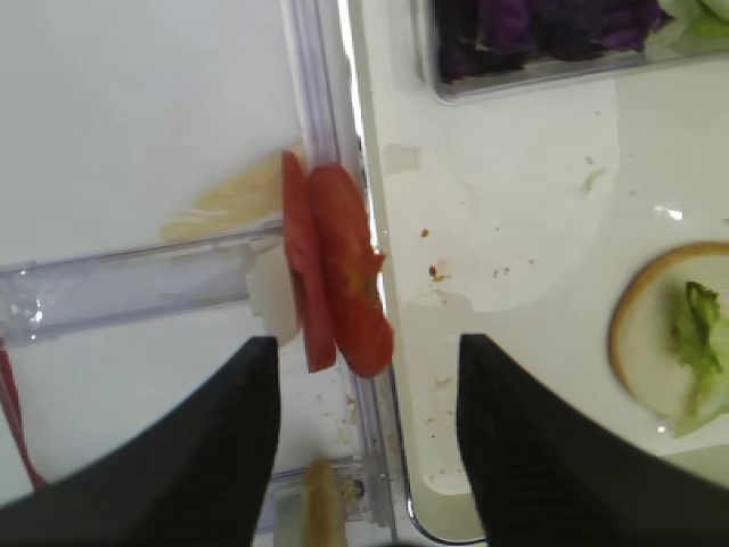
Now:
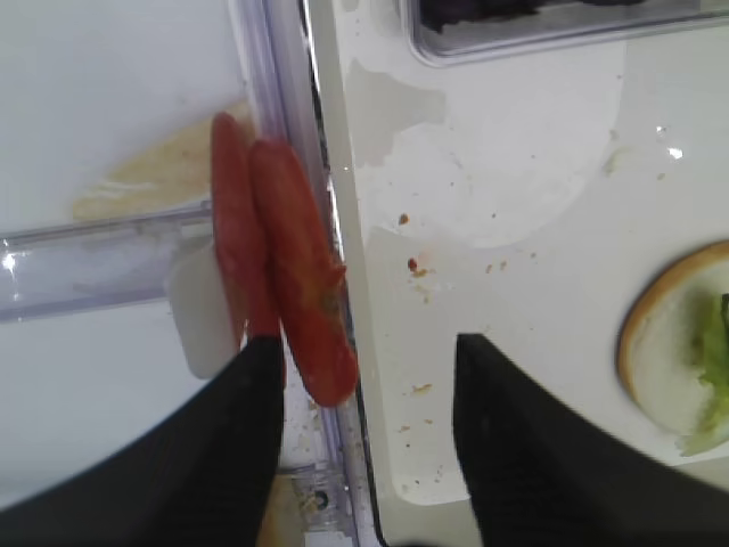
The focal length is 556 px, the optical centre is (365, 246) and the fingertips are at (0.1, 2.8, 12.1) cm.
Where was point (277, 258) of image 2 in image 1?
[328, 259]
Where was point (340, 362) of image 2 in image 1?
[379, 338]
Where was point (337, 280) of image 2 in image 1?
[379, 266]
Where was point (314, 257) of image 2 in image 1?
[361, 251]
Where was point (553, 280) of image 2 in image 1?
[549, 283]
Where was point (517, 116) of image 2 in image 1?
[513, 147]
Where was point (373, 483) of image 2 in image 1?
[406, 473]
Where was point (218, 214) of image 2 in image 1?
[287, 223]
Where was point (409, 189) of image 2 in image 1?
[429, 208]
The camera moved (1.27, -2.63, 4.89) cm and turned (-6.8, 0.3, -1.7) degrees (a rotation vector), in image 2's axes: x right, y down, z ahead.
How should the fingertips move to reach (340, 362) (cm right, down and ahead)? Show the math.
In image 1: (379, 338)
Lens distortion: small
With the camera's turn undone = (379, 338) rotated by (6.8, -0.3, 1.7) degrees = (374, 272)
Shift in y = 272 - 362 = -90 px
Pixels from centre = 272 - 246 = 26 px
Depth = (focal length * move down - pixels from centre * move ahead) / shift = (556 * (-2.63) - 26 * 4.89) / (-90) = (-1462.28 - 127.14) / (-90) = -1589.42 / (-90) = 17.7 cm
Right of the camera = (x - centre x) * depth / focal length = (340 - 365) * 17.7 / 556 = -0.8 cm
Down from the camera = (y - centre y) * depth / focal length = (362 - 246) * 17.7 / 556 = 3.7 cm
Offset = (right, down, depth) - fingertips = (-0.8, 3.7, 17.7) - (0.1, 2.8, 12.1) = (-0.9, 0.9, 5.6) cm
Would closing now pinch that exact spot? no
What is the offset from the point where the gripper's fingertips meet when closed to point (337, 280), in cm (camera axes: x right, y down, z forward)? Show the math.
In image 1: (379, 266)
Lens distortion: small
With the camera's turn undone = (379, 266) rotated by (6.8, -0.3, 1.7) degrees = (376, 200)
Shift in y = 200 - 280 = -80 px
Pixels from centre = 200 - 246 = -46 px
Depth = (focal length * move down - pixels from centre * move ahead) / shift = (556 * (-2.63) - (-46) * 4.89) / (-80) = (-1462.28 - (-224.94)) / (-80) = -1237.34 / (-80) = 15.5 cm
Right of the camera = (x - centre x) * depth / focal length = (337 - 365) * 15.5 / 556 = -0.8 cm
Down from the camera = (y - centre y) * depth / focal length = (280 - 246) * 15.5 / 556 = 0.9 cm
Offset = (right, down, depth) - fingertips = (-0.8, 0.9, 15.5) - (0.1, 2.8, 12.1) = (-0.9, -1.9, 3.4) cm
Would closing now pinch that exact spot? no
